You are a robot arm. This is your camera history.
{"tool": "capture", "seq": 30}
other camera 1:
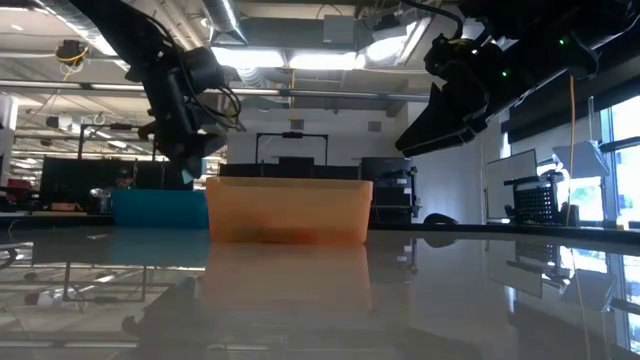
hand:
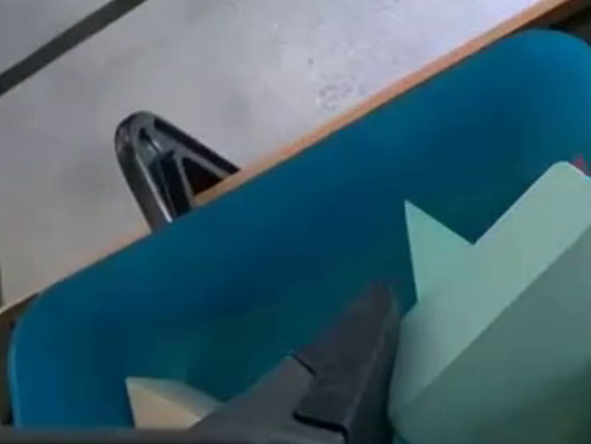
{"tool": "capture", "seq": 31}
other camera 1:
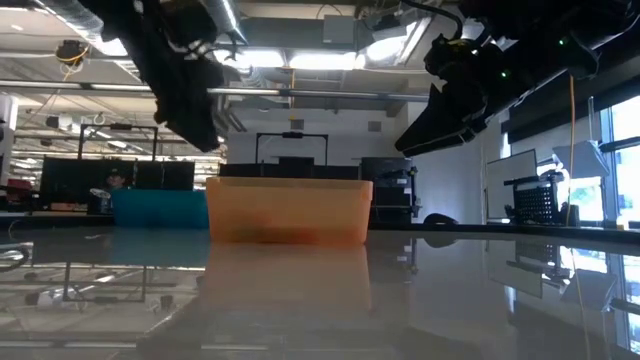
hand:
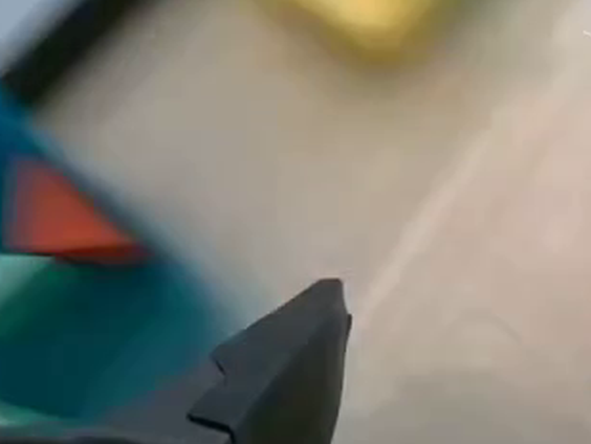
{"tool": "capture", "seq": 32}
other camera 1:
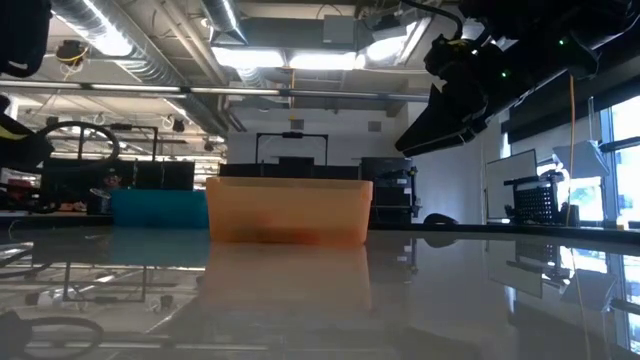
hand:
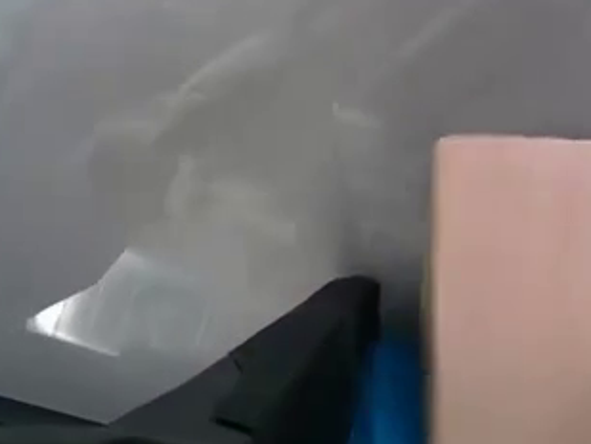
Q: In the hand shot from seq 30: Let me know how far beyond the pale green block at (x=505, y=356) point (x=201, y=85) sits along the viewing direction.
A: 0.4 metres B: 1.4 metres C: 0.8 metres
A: B
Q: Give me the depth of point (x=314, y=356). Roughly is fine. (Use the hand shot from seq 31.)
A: 0.1 metres.
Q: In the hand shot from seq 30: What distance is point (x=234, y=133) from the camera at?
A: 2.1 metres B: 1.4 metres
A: B
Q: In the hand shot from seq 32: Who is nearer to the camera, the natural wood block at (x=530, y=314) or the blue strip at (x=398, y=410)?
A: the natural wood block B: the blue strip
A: A
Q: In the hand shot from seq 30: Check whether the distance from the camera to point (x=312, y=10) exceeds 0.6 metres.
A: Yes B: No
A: A
